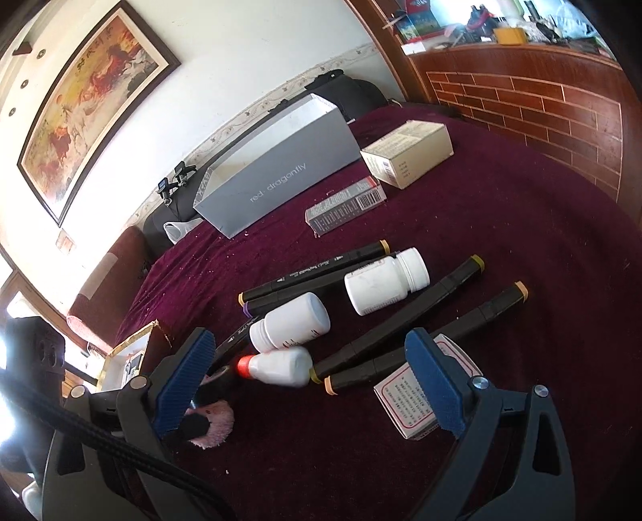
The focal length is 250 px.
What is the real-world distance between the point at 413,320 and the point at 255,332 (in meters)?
0.121

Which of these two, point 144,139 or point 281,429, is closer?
point 281,429

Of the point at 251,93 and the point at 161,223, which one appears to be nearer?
the point at 251,93

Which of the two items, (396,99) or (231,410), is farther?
(396,99)

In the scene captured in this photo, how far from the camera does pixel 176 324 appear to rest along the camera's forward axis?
1.124ft

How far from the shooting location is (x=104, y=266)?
1.202 metres

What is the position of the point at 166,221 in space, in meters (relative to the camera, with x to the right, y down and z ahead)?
(-0.933, -0.282, 1.423)

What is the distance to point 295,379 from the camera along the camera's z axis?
157 mm

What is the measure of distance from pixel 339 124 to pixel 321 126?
0.092 ft

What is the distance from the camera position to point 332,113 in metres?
0.305

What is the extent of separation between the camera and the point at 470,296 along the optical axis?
0.140 m

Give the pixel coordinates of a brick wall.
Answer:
(541, 100)

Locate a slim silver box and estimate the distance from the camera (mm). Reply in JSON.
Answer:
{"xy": [345, 206], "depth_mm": 263}

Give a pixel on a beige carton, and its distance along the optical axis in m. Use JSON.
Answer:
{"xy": [409, 154], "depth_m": 0.239}

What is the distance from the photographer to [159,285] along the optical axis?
52.0 centimetres

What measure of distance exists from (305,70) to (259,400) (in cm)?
169.4

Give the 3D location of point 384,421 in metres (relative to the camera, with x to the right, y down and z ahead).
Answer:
(0.045, 0.093, 0.120)

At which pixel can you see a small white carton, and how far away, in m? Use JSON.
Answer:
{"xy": [413, 400], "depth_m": 0.094}

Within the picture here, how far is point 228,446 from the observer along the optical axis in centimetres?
15.6

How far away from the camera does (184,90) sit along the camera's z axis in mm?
1152

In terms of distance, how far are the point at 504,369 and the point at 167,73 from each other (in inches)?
74.15

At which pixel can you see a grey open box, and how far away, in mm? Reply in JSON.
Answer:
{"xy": [281, 176], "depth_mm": 367}

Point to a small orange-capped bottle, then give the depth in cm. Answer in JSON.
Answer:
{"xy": [277, 366], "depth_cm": 16.3}
